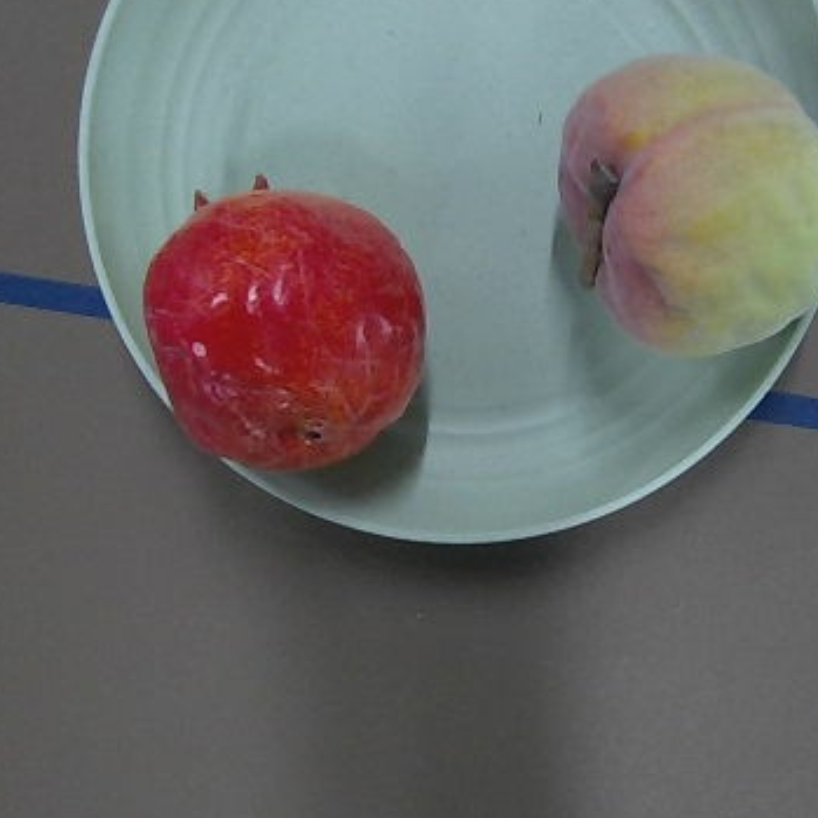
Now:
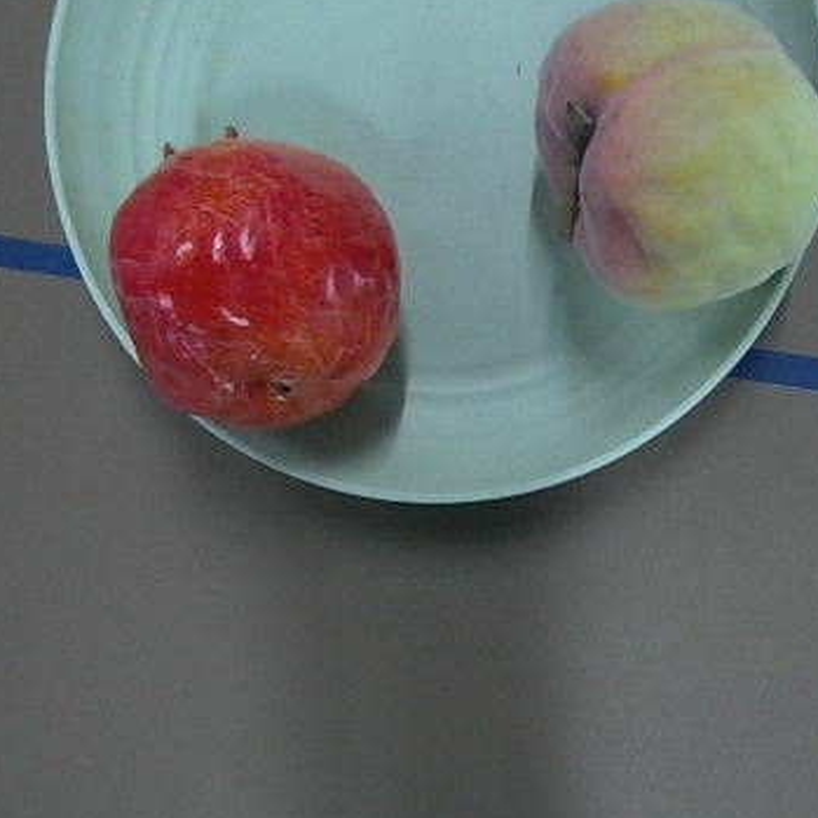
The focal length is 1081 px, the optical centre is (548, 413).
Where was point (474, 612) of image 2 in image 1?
[494, 648]
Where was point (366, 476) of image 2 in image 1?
[388, 516]
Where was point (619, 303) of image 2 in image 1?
[638, 347]
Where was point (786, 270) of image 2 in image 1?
[802, 319]
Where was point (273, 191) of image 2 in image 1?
[305, 244]
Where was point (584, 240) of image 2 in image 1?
[606, 290]
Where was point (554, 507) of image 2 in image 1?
[573, 545]
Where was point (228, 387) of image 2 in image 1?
[259, 433]
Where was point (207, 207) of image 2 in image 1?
[241, 260]
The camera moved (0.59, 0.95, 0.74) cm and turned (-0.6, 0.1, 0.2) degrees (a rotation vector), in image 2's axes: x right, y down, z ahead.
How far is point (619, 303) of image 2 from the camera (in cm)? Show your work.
Match in image 1: (638, 347)
Lens distortion: small
Corrected for the turn = (638, 347) rotated by (0.6, -0.1, -0.2) degrees = (636, 335)
Disparity in y = 335 - 303 = 32 px
Pixels from centre = 335 - 413 = -78 px
Depth = (focal length * move down - pixels from centre * move ahead) / disparity = (1081 * 0.95 - (-78) * 0.74) / 32 = (1026.95 - (-57.72)) / 32 = 1084.67 / 32 = 33.9 cm
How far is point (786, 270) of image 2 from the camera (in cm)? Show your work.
Match in image 1: (802, 319)
Lens distortion: small
Corrected for the turn = (802, 319) rotated by (0.6, -0.1, -0.2) degrees = (800, 307)
Disparity in y = 307 - 270 = 37 px
Pixels from centre = 307 - 413 = -106 px
Depth = (focal length * move down - pixels from centre * move ahead) / disparity = (1081 * 0.95 - (-106) * 0.74) / 37 = (1026.95 - (-78.44)) / 37 = 1105.39 / 37 = 29.9 cm
